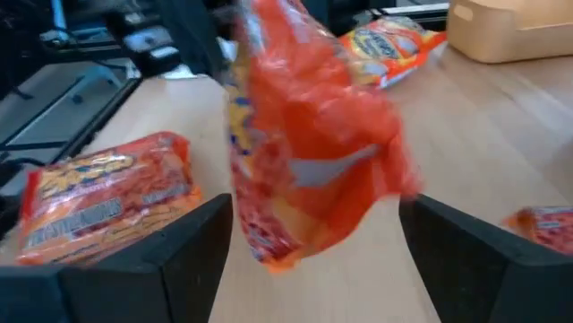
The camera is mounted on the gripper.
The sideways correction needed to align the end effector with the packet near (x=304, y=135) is 0.004 meters to the left.
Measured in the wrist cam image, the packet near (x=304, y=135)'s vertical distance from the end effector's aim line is 0.031 meters up.
